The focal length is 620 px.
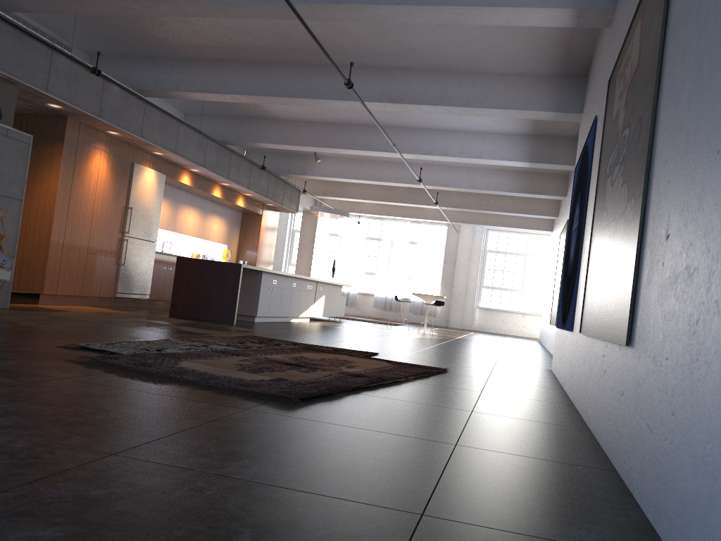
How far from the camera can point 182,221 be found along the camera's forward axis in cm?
1318

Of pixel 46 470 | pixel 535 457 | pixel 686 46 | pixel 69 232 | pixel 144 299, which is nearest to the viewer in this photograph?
pixel 46 470

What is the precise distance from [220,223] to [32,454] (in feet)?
43.3

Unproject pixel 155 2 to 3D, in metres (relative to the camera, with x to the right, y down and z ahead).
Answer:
(-2.43, -2.96, 6.55)

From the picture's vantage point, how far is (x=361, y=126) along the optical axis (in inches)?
472

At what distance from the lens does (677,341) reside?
209cm

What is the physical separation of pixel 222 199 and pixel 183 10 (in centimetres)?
735

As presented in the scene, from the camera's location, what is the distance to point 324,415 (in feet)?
11.0

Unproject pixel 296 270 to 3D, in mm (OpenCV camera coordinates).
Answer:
(-3088, -475, 21162)

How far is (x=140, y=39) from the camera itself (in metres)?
8.99

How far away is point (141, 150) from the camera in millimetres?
10644

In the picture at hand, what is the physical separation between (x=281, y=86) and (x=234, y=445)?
303 inches

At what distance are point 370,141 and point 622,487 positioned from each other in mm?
10093

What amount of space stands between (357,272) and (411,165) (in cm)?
928

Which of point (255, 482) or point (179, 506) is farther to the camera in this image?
point (255, 482)

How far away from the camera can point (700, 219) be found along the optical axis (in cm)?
199

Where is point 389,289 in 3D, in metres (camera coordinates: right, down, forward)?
(0.07, 0.21, 23.23)

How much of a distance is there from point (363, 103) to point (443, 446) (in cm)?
637

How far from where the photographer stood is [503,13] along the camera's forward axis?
585 centimetres

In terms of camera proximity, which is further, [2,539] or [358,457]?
[358,457]

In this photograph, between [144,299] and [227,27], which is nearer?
[227,27]

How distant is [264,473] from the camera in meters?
2.18

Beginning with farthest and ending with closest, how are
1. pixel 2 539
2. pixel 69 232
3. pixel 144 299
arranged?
pixel 144 299
pixel 69 232
pixel 2 539
